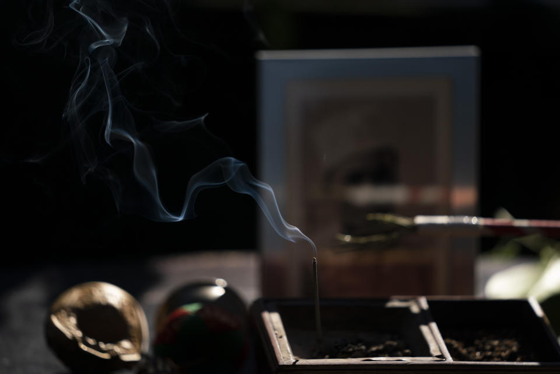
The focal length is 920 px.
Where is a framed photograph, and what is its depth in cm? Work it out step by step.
Location: (369, 166)
Edges: (362, 295), (374, 50)
Size in the image = sqrt((374 - 362)**2 + (295 - 50)**2) = 245 px
Real size ~ 20.0 cm
Distance = focal length * real size / size in the image = 920 * 20.0 / 245 = 75.1 cm
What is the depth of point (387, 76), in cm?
74.7
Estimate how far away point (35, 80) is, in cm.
102.3
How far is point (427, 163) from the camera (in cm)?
75.5
